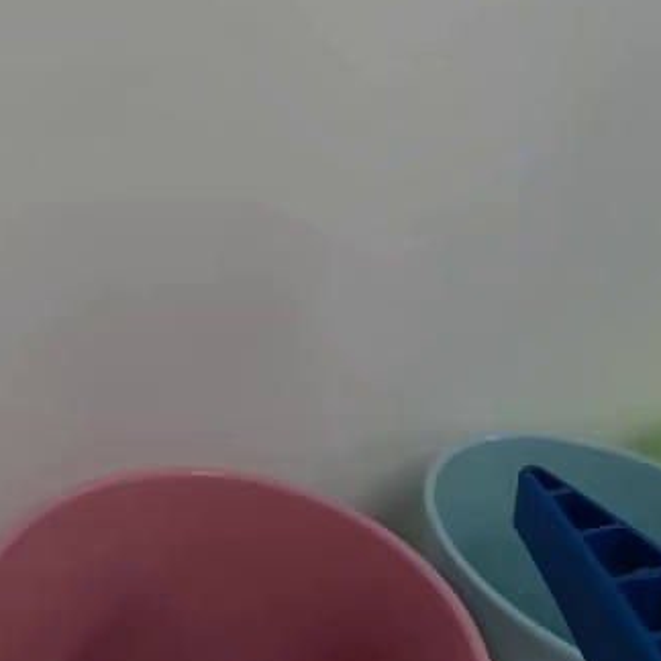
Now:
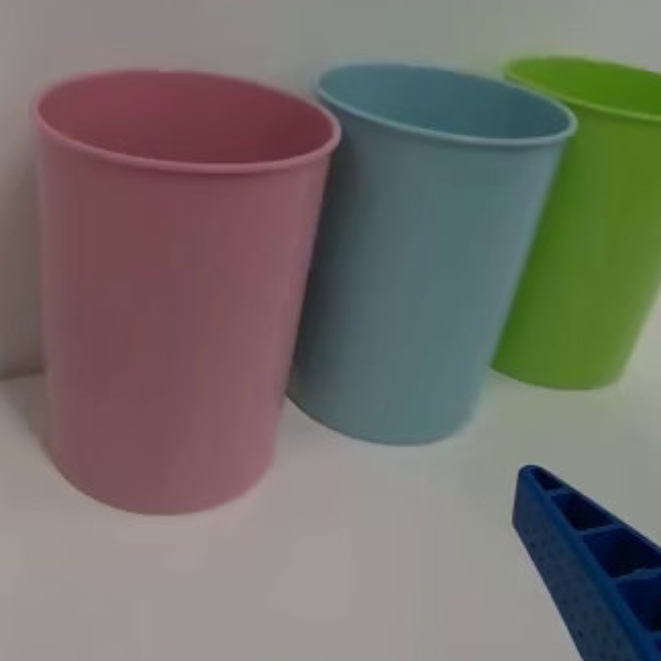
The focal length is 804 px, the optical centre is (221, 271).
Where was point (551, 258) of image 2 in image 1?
out of view
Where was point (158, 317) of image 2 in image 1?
out of view
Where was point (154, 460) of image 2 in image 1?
out of view
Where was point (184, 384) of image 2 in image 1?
out of view
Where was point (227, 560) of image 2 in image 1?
out of view
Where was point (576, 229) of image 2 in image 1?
out of view
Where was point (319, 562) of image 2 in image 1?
out of view
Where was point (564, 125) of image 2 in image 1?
out of view
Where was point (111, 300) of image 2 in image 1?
out of view
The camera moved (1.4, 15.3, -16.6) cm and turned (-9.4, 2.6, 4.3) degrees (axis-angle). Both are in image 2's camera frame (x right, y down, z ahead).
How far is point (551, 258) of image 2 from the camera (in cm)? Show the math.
Same point in image 1: out of view, so can't triangulate
Estimated depth ~ 58.3 cm
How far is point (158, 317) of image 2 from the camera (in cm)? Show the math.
Same point in image 1: out of view, so can't triangulate
Estimated depth ~ 41.0 cm
